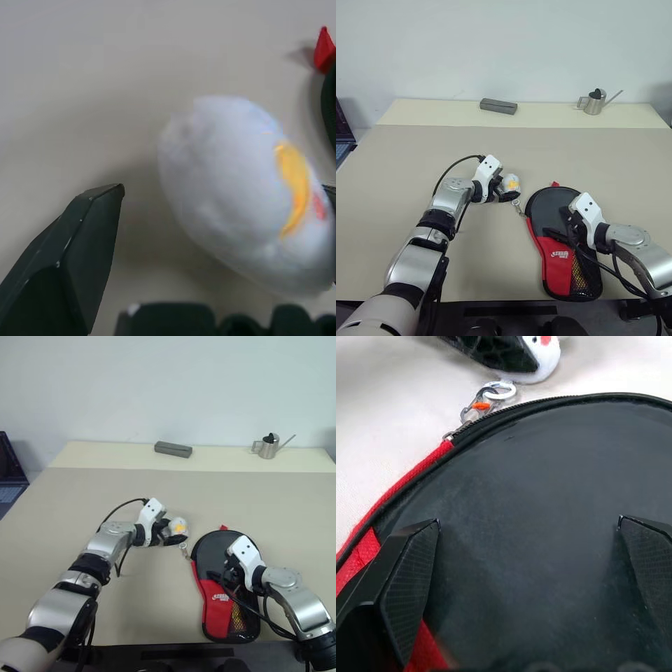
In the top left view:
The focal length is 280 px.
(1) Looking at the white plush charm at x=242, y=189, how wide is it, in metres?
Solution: ~0.041 m
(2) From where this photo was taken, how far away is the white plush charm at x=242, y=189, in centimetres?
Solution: ~6.8 cm
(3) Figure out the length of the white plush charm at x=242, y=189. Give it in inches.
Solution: ~2.6 in
